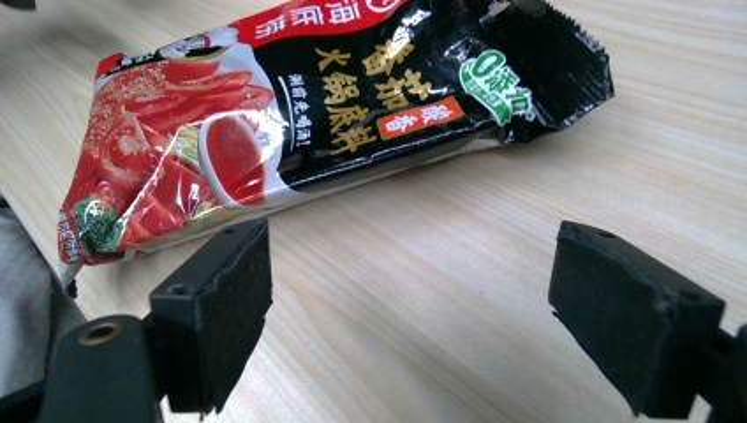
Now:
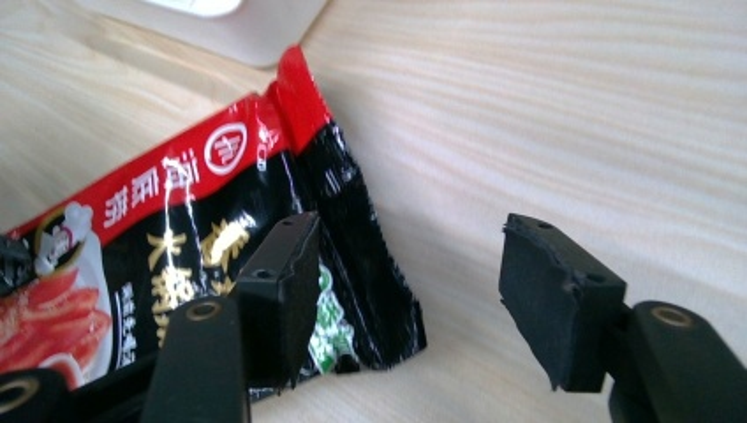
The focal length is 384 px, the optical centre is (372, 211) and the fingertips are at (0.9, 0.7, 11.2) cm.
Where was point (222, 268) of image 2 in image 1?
[386, 73]
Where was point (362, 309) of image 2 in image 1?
[539, 76]
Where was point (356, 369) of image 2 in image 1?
[525, 138]
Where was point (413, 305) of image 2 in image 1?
[602, 58]
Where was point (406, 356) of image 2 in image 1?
[582, 114]
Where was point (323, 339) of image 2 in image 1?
[500, 95]
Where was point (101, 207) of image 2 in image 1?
[250, 28]
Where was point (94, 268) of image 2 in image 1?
[245, 63]
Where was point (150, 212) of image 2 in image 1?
[316, 33]
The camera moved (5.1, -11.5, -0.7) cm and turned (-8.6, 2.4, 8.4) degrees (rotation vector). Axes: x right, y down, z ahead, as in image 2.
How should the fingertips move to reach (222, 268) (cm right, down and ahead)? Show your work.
Match in image 1: (386, 73)
Lens distortion: small
Corrected for the turn = (386, 73) rotated by (8.6, -2.4, -8.4) degrees = (344, 4)
Parallax in y = 4 - 268 = -264 px
Pixels from centre = 4 - 211 = -207 px
Depth = (focal length × move down - pixels from centre × move ahead) / parallax = (384 × (-11.5) - (-207) × (-0.7)) / (-264) = (-4416 - 144.9) / (-264) = -4560.9 / (-264) = 17.3 cm
Right of the camera = (x - centre x) × depth / focal length = (222 - 372) × 17.3 / 384 = -6.8 cm
Down from the camera = (y - centre y) × depth / focal length = (268 - 211) × 17.3 / 384 = 2.6 cm
Offset = (right, down, depth) - fingertips = (-6.8, 2.6, 17.3) - (0.9, 0.7, 11.2) = (-7.7, 1.9, 6.1) cm
Would the fingertips close on that exact spot? no
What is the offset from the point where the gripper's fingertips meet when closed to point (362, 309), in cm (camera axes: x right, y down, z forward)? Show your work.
Match in image 1: (539, 76)
Lens distortion: small
Corrected for the turn = (539, 76) rotated by (8.6, -2.4, -8.4) degrees = (505, -14)
Parallax in y = -14 - 309 = -323 px
Pixels from centre = -14 - 211 = -225 px
Depth = (focal length × move down - pixels from centre × move ahead) / parallax = (384 × (-11.5) - (-225) × (-0.7)) / (-323) = (-4416 - 157.5) / (-323) = -4573.5 / (-323) = 14.2 cm
Right of the camera = (x - centre x) × depth / focal length = (362 - 372) × 14.2 / 384 = -0.4 cm
Down from the camera = (y - centre y) × depth / focal length = (309 - 211) × 14.2 / 384 = 3.6 cm
Offset = (right, down, depth) - fingertips = (-0.4, 3.6, 14.2) - (0.9, 0.7, 11.2) = (-1.3, 2.9, 3.0) cm
Would the fingertips close on that exact spot? no
